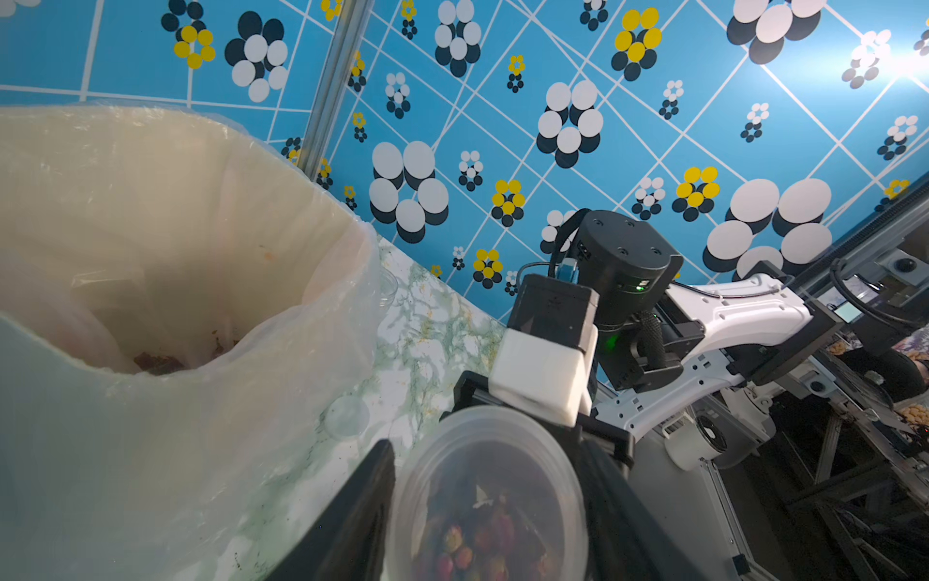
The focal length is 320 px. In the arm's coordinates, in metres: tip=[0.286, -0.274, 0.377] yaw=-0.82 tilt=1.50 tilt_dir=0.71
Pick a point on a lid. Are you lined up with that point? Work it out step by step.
Lid: at (488, 503)
Where the gripper would land if it went straight down: (460, 476)
Gap right in the image ~ 0.009 m
Gap up in the image ~ -0.005 m
Image right, in the arm's axes = (cos(yaw), sin(yaw)) = (cos(-0.82), sin(-0.82)) = (0.682, -0.731)
Image up, in the arm's axes = (-sin(yaw), cos(yaw)) = (0.731, 0.682)
Move = gap right * image right + gap up * image up = 0.009 * (0.682, -0.731) + (-0.005) * (0.731, 0.682) = (0.002, -0.010) m
Goal = tip + move = (0.286, -0.274) + (0.002, -0.010) = (0.288, -0.284) m
Distance to move = sqrt(0.002**2 + (-0.010)**2) = 0.010 m
Lined up (within 0.02 m)? 0.010 < 0.02, so yes
